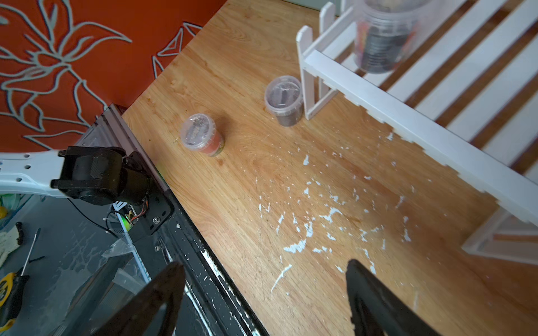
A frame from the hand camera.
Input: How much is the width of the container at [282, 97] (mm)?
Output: ~64mm
